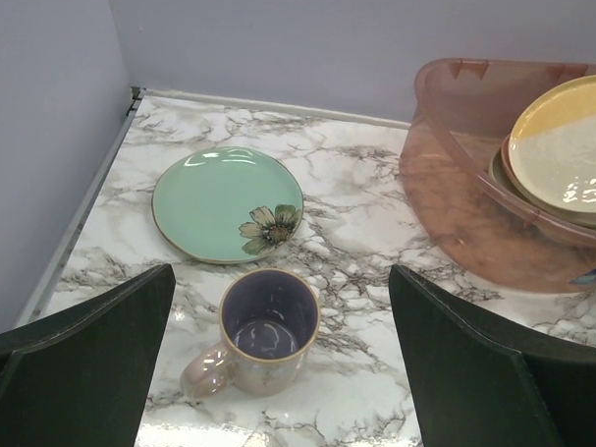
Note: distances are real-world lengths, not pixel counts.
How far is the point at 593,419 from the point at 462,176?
42.7 centimetres

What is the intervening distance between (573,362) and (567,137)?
63.2cm

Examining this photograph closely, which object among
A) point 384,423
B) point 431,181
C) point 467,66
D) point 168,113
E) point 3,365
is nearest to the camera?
point 3,365

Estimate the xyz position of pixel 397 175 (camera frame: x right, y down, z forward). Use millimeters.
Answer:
(159, -77, 618)

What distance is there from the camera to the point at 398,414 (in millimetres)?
398

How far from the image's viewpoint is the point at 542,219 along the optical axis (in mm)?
374

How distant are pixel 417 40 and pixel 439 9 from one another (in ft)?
0.169

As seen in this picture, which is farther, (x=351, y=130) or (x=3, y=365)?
(x=351, y=130)

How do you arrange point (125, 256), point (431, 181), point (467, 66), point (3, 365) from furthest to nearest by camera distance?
1. point (467, 66)
2. point (431, 181)
3. point (125, 256)
4. point (3, 365)

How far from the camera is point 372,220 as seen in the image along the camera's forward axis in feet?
1.815

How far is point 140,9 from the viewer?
0.583 meters

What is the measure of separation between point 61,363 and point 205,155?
0.510 metres

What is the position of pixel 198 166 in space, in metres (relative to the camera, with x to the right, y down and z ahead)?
(-0.143, -0.082, 0.554)

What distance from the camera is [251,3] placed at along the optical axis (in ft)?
1.864

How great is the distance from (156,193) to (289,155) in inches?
8.41

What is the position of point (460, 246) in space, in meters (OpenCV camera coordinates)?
(0.215, 0.030, 0.504)

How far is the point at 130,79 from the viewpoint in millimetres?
676

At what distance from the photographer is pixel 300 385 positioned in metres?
0.402

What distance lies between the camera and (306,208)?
0.551m

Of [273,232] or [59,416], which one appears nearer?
[59,416]

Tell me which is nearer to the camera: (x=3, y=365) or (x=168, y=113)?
(x=3, y=365)

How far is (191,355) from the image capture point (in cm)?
40.9

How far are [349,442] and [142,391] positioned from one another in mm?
319
